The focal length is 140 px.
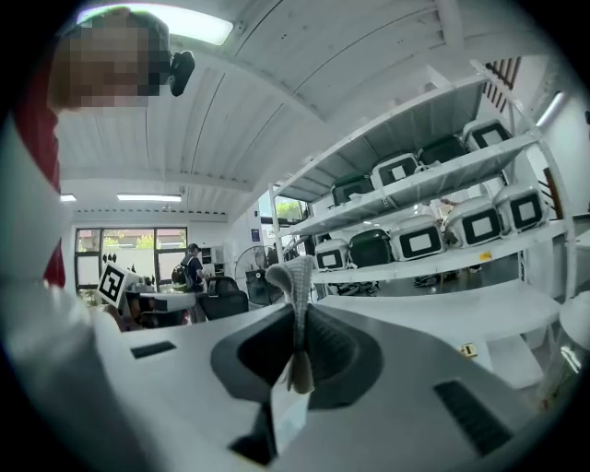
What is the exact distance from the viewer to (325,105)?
136.7cm

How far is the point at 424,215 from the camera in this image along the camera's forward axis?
673 millimetres

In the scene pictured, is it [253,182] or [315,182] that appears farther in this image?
[253,182]

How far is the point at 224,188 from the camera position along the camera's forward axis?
2.420 meters

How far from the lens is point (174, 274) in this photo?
1686 mm

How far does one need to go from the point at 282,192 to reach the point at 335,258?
0.826 m

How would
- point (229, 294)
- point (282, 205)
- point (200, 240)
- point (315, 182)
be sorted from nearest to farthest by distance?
point (229, 294), point (315, 182), point (200, 240), point (282, 205)

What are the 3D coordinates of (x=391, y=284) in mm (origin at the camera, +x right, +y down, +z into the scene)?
(1893, 1058, 2471)

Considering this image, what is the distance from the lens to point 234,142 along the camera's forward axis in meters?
1.693

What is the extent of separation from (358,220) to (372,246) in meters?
0.503

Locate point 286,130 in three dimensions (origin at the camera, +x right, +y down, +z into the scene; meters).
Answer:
(-0.192, -1.461, 1.697)

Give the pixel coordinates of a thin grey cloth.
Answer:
(293, 277)

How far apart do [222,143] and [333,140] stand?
1548mm

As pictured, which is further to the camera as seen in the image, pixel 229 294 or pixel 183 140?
pixel 183 140

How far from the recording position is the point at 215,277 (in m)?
1.032

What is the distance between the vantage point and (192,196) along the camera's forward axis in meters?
2.698

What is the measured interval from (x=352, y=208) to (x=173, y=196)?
2.726 meters

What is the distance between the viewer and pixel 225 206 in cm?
359.3
